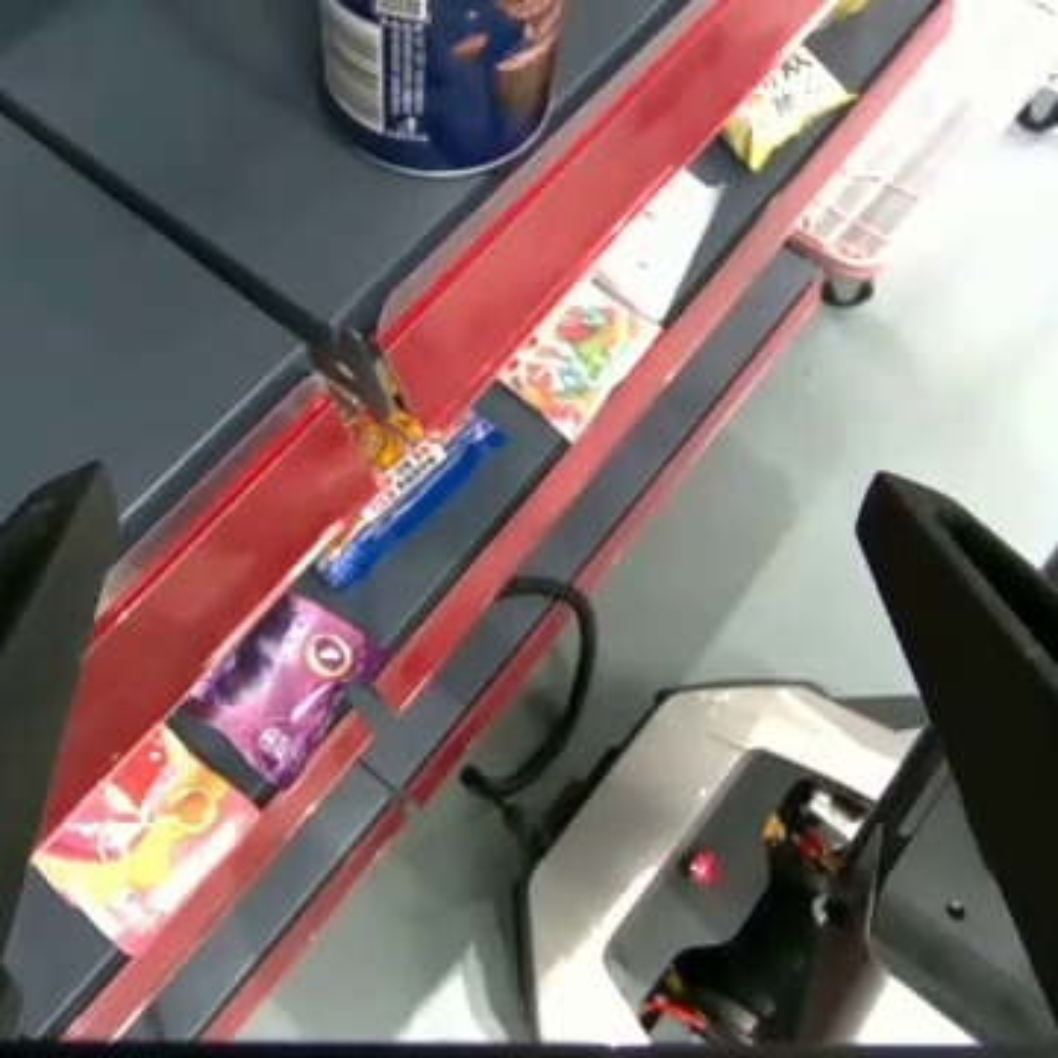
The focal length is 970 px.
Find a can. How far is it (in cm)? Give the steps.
Pixel: (439, 63)
Edges: (327, 88), (551, 88)
Span in pixels = 551 - 327 = 224 px
True span ≈ 6.0 cm
Distance from the camera = focal length · true span / span in pixels = 970 · 6.0 / 224 = 26.0 cm
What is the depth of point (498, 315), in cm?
28.1
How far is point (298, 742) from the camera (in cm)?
60.7
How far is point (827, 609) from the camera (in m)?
1.21
